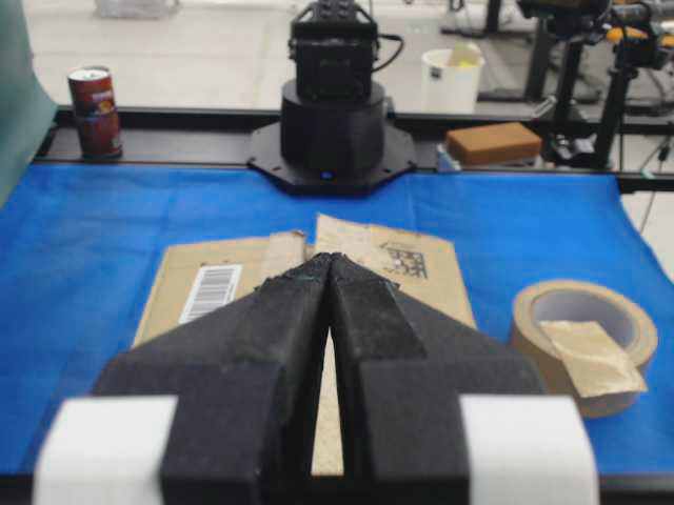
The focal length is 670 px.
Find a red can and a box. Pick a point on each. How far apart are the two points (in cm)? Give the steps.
Red can: at (94, 110), depth ~ 80.9 cm
Box: at (211, 279), depth ~ 44.5 cm
Gap in the image plane ~ 27.6 cm
Depth gap = 80.9 - 44.5 = 36.4 cm
Straight-line distance = sqrt(gap in the image plane**2 + depth gap**2) = sqrt(27.6**2 + 36.4**2) = 45.7 cm
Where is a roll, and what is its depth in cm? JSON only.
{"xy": [582, 335], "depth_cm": 49.5}
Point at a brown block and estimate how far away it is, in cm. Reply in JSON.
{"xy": [492, 142], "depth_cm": 81.9}
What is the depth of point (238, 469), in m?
0.06
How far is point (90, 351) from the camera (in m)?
0.52
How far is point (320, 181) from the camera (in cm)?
73.7
